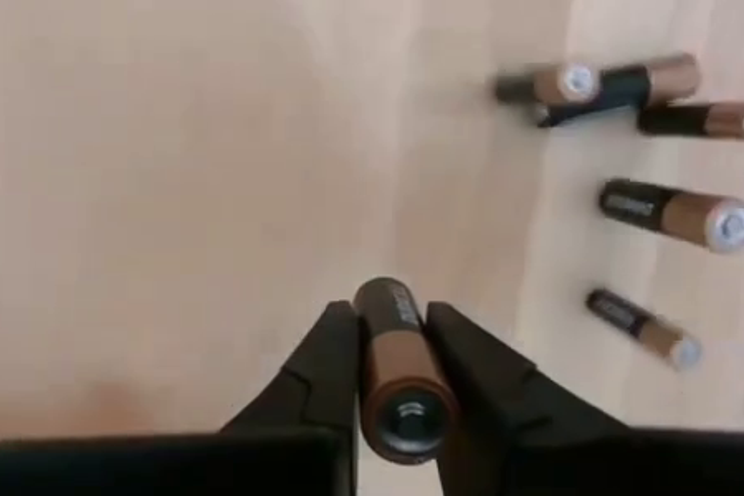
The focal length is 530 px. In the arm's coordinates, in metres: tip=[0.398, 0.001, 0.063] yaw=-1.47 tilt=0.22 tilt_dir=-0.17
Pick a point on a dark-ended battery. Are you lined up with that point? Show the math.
Dark-ended battery: at (407, 394)
Spot straight below the gripper: (364, 263)
Error right in the image: about -0.004 m
Error up in the image: about 0.001 m
Image right, in the arm's axes = (cos(yaw), sin(yaw)) = (cos(-1.47), sin(-1.47)) = (0.101, -0.995)
Image up, in the arm's axes = (-sin(yaw), cos(yaw)) = (0.995, 0.101)
Move = error right * image right + error up * image up = -0.004 * (0.101, -0.995) + 0.001 * (0.995, 0.101) = (0.001, 0.004) m
Target = tip + move = (0.398, 0.001) + (0.001, 0.004) = (0.399, 0.005) m
Distance to move = sqrt(0.001^2 + 0.004^2) = 0.004 m
Lined up (within 0.02 m)? 0.004 < 0.02, so yes
